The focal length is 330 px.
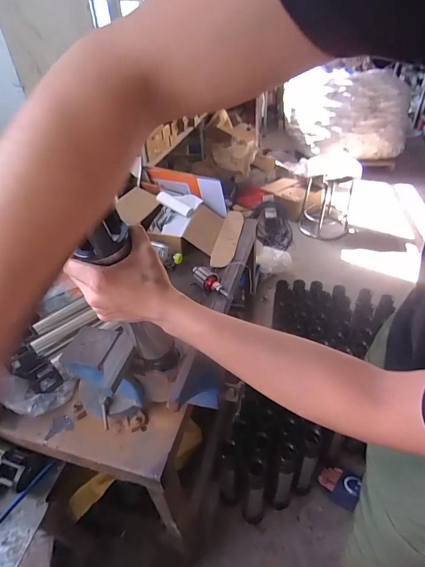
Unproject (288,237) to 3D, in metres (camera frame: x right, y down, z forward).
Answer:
(0.604, -0.365, 2.612)

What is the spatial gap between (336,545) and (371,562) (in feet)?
1.85

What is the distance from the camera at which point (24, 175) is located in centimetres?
19.4

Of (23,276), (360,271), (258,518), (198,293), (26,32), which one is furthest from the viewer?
(360,271)

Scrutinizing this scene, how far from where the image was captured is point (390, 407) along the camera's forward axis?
28.4 centimetres

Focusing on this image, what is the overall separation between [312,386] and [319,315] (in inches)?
44.75

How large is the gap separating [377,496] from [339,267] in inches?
72.93

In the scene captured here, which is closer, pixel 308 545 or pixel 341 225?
pixel 308 545

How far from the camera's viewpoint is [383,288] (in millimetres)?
2028

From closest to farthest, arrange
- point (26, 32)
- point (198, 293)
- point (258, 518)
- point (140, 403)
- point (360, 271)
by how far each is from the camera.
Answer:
1. point (140, 403)
2. point (198, 293)
3. point (258, 518)
4. point (26, 32)
5. point (360, 271)

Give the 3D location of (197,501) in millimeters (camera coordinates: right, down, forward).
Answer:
(-52, 739, 1116)

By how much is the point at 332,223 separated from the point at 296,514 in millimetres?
2074

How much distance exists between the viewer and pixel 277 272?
7.187ft

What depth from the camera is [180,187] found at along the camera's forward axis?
131.0cm

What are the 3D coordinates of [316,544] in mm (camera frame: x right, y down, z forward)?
(336, 840, 1062)

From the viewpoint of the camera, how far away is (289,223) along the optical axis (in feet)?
8.83

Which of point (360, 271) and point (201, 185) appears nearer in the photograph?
point (201, 185)

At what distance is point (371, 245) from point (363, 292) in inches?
48.41

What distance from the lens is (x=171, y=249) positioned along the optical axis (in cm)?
108.9

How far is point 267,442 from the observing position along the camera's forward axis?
97.5 centimetres

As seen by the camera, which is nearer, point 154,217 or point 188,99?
point 188,99

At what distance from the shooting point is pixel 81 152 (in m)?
0.21

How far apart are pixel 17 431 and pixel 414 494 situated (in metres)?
0.70
